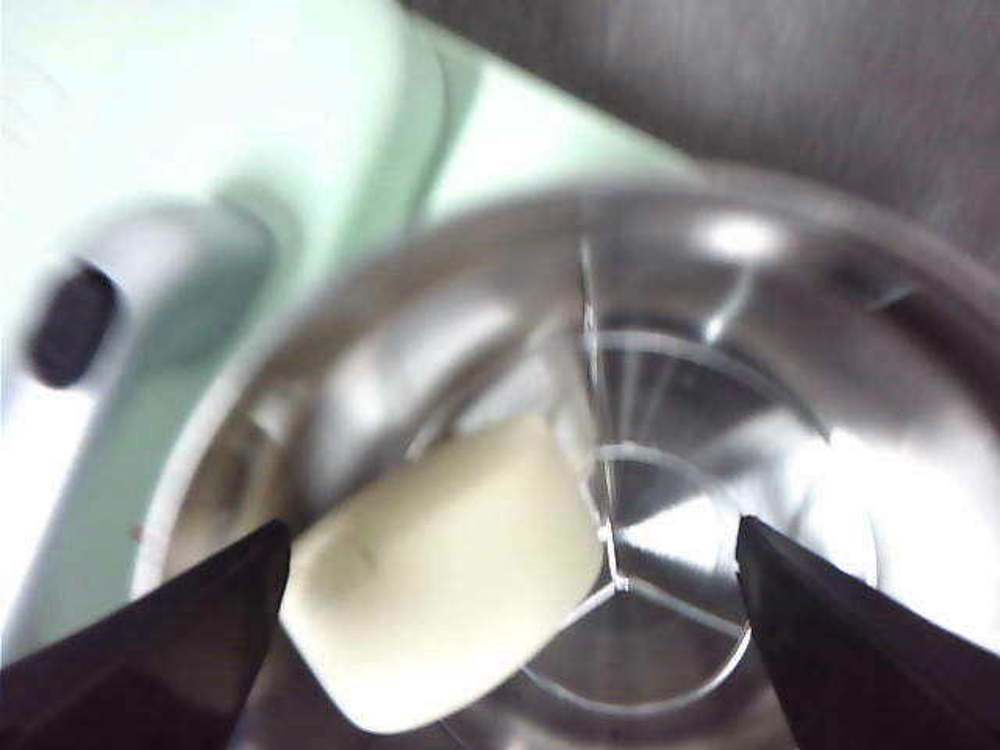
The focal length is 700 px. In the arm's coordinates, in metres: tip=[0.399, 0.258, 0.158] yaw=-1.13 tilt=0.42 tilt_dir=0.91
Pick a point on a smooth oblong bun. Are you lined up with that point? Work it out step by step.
Smooth oblong bun: pixel (444, 572)
Spot straight below the gripper: (518, 542)
Offset right in the image ≈ -0.011 m
Offset up in the image ≈ -0.004 m
Image right, in the arm's axes = (cos(yaw), sin(yaw)) = (cos(-1.13), sin(-1.13)) = (0.427, -0.904)
Image up, in the arm's axes = (-sin(yaw), cos(yaw)) = (0.904, 0.427)
Move = offset right × image right + offset up × image up = -0.011 × (0.427, -0.904) + (-0.004) × (0.904, 0.427) = (-0.008, 0.008) m
New position = tip + move = (0.399, 0.258) + (-0.008, 0.008) = (0.391, 0.266) m
Distance to move = √((-0.008)² + 0.008²) = 0.011 m
Lined up (within 0.02 m)? 0.011 < 0.02, so yes
